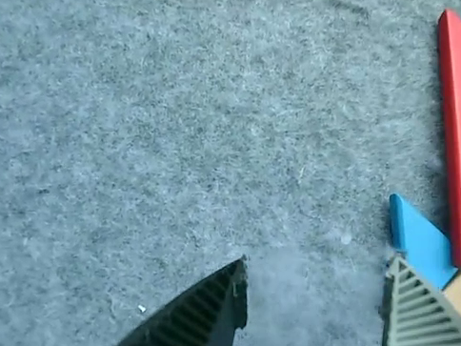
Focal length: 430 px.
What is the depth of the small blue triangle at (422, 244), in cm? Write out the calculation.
Physical size ≈ 3.1 cm
Edges: (389, 211), (453, 275)
Size in the image = √((453 - 389)² + (275 - 211)²) = 91 px
Depth = focal length · physical size / size in the image = 430 · 3.1 / 91 = 14.6 cm
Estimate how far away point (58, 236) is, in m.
0.171
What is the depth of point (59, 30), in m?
0.178
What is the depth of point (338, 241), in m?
0.163
